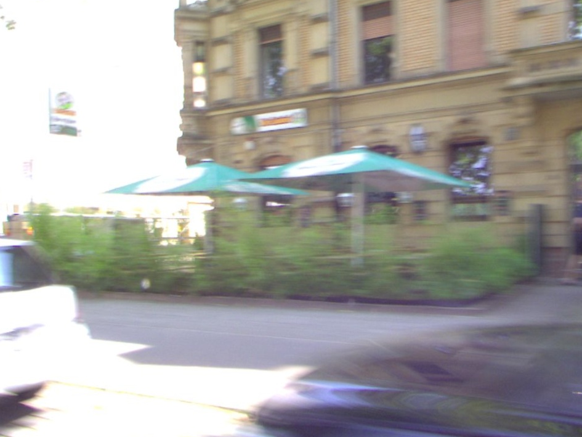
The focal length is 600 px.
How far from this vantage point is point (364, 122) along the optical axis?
16.7 meters

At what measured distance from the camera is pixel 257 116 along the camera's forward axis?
18.4 metres

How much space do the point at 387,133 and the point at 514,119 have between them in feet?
11.3

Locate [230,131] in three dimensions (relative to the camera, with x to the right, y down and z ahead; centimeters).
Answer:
(-184, -260, 1927)

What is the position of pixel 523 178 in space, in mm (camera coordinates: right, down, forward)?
(5599, -933, 14243)

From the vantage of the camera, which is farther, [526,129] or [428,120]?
[428,120]

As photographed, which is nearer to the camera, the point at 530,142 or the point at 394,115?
the point at 530,142

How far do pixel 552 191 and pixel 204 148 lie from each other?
35.6 feet

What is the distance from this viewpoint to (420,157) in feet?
51.8

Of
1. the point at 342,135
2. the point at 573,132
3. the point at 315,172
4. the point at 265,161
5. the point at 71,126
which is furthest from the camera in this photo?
the point at 265,161

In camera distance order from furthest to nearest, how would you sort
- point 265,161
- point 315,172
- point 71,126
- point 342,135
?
point 265,161, point 342,135, point 71,126, point 315,172

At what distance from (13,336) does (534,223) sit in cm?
1075

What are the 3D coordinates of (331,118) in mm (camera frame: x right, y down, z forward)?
(1187, -2708, 17231)

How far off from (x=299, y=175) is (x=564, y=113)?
644 cm

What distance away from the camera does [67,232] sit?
14966mm

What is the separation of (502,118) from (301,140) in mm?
5789

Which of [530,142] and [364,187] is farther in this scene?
[364,187]

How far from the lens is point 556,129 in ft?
45.5

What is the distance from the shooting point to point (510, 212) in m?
14.4

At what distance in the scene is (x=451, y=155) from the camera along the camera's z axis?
1587 cm

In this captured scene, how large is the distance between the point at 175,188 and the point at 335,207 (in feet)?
16.0

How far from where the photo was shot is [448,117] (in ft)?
50.6

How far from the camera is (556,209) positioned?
13.8 meters
